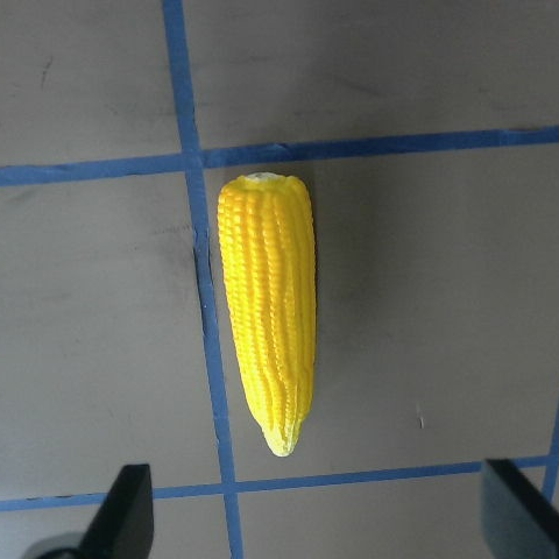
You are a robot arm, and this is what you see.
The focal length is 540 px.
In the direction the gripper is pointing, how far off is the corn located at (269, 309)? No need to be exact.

13 cm.

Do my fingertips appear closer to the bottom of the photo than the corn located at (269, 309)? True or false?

True.

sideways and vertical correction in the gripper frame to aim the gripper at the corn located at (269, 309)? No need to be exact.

Left: 1 cm / up: 3 cm.

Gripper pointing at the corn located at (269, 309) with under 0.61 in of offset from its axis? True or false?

False.

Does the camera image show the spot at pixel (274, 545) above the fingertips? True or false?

False.

